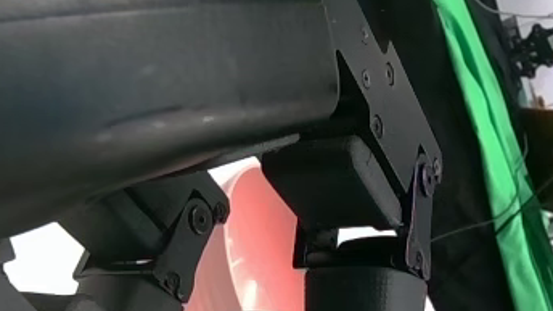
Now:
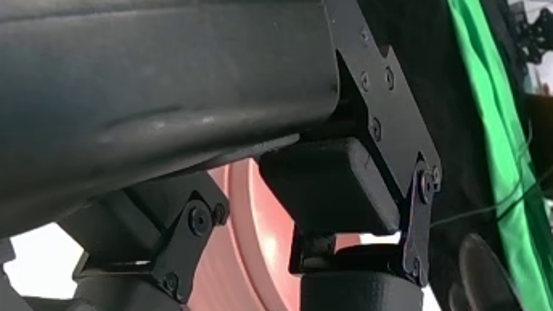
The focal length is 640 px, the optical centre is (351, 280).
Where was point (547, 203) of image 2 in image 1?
[545, 215]
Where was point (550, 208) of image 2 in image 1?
[548, 220]
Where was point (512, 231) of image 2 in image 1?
[510, 244]
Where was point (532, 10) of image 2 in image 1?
[524, 25]
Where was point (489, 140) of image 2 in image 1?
[485, 155]
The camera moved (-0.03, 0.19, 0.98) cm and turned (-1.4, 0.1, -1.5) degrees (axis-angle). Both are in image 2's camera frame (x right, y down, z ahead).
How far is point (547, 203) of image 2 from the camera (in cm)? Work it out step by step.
Match in image 1: (545, 215)
Lens distortion: small
Corrected for the turn = (545, 215) rotated by (1.4, -0.1, 1.5) degrees = (546, 204)
Shift in x = 546 - 547 = -1 px, too small to triangulate
Depth by eye ≈ 121.7 cm
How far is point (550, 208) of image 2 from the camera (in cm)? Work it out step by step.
Match in image 1: (548, 220)
Lens distortion: small
Corrected for the turn = (548, 220) rotated by (1.4, -0.1, 1.5) degrees = (549, 209)
Shift in x = 549 - 550 = -1 px, too small to triangulate
Depth by eye ≈ 122.6 cm
